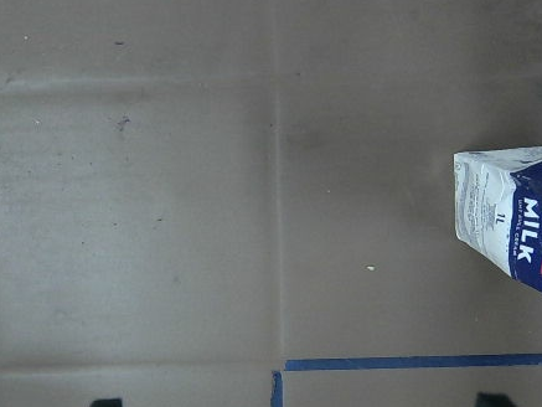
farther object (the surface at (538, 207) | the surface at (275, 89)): The surface at (275, 89)
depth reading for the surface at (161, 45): 441mm
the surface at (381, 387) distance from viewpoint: 492mm
